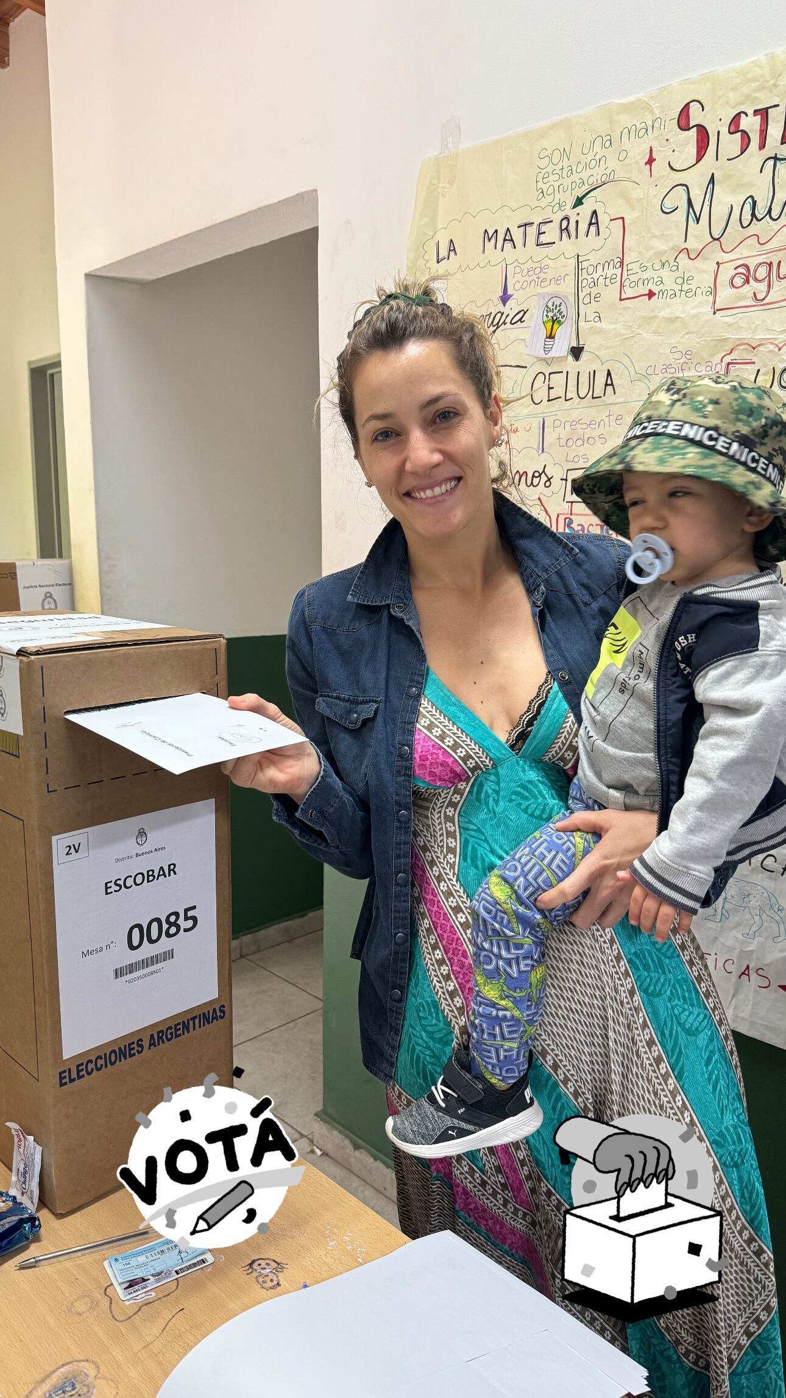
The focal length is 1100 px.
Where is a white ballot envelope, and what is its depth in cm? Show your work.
Pixel: (186, 730)
Edges: (66, 716), (300, 738)
Span in pixels = sqrt((300 - 66)^2 + (738 - 716)^2) = 235 px
Actual span: about 17.4 cm
Distance = focal length * actual span / span in pixels = 1100 * 17.4 / 235 = 81.4 cm
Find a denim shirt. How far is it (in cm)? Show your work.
Pixel: (382, 717)
Edges: (366, 1066), (500, 495)
Span in pixels = sqrt((500 - 366)^2 + (1066 - 495)^2) = 587 px
Actual span: about 56.5 cm
Distance = focal length * actual span / span in pixels = 1100 * 56.5 / 587 = 105.9 cm
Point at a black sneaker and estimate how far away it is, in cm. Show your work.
Pixel: (463, 1114)
Edges: (385, 1130), (534, 1099)
Span in pixels = sqrt((534 - 385)^2 + (1130 - 1099)^2) = 152 px
Actual span: about 13.4 cm
Distance = focal length * actual span / span in pixels = 1100 * 13.4 / 152 = 97.0 cm
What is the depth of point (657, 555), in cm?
91.0
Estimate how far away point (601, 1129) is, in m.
0.96
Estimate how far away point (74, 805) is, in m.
0.83
